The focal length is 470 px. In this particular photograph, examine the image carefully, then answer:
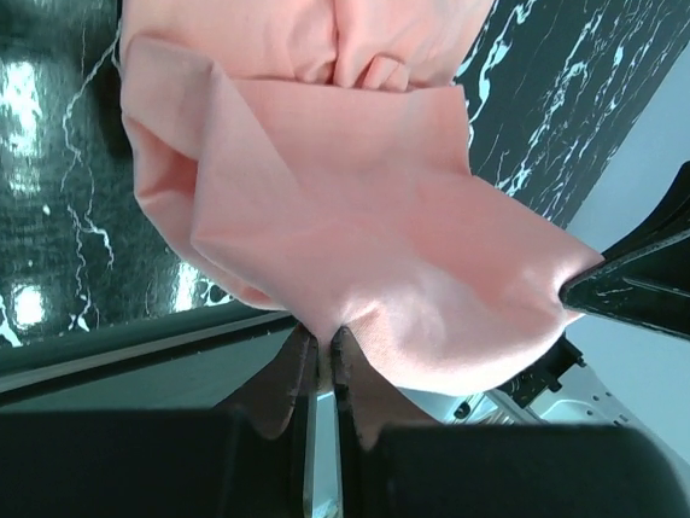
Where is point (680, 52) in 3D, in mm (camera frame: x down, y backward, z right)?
(-256, -596, 418)

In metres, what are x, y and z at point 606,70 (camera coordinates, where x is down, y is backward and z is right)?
(-0.194, -0.491, 0.269)

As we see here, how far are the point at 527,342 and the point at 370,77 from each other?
164 millimetres

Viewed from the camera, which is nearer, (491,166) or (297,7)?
(297,7)

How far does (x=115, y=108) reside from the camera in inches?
8.01

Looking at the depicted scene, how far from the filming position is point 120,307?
268 millimetres

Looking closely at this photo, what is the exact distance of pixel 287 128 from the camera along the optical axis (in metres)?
0.241

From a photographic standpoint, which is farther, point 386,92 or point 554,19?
point 554,19

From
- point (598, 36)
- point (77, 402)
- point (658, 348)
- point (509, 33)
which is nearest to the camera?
point (77, 402)

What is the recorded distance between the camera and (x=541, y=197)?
0.582 meters

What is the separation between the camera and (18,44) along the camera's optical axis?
0.169 metres

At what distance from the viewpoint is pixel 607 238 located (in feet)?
2.420

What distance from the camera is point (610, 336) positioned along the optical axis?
0.745 metres

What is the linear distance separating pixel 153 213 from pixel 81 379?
141mm

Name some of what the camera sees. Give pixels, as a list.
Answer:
- cloth [355,228]

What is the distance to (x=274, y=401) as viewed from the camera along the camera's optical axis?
3.18 inches

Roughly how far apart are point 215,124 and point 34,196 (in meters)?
0.089

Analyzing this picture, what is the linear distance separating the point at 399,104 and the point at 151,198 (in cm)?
15.8
